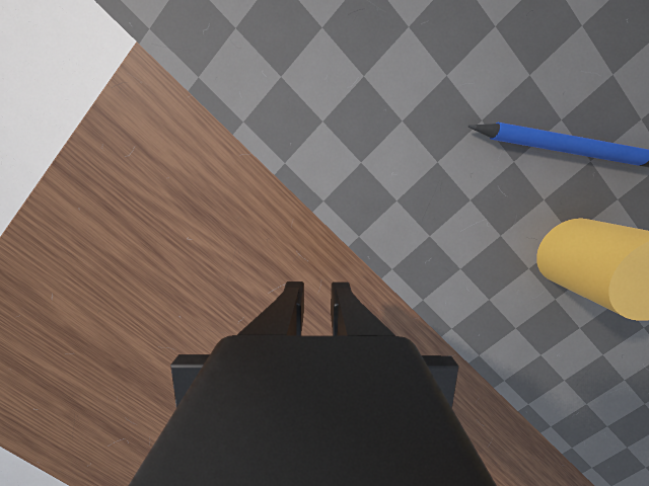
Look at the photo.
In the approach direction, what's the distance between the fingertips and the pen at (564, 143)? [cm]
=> 1.7
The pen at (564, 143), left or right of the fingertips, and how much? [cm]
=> right 14.2
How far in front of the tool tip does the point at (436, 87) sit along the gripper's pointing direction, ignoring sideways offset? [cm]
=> 2.6
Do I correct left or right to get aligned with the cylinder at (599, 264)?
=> right
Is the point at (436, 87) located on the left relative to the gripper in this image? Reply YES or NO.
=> NO
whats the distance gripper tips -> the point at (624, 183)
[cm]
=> 20.5
